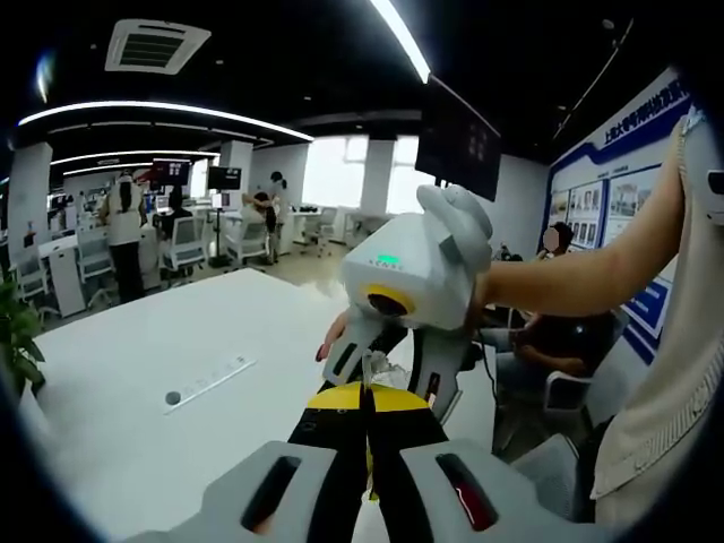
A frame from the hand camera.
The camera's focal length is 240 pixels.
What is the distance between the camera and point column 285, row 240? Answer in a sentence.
From the viewpoint of this photo, point column 285, row 240 is 423.2 cm away.
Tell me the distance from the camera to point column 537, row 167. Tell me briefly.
The depth of point column 537, row 167 is 340.0 cm.
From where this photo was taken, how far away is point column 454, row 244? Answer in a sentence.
Looking through the camera, point column 454, row 244 is about 11.4 cm away.
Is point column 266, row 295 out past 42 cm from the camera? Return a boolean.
True
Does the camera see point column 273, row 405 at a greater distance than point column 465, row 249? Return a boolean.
True
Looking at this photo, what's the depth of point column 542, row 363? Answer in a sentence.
The distance from the camera to point column 542, row 363 is 80.9 cm.
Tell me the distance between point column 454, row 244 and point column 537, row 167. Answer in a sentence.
Measured point to point, point column 454, row 244 and point column 537, row 167 are 501.7 cm apart.
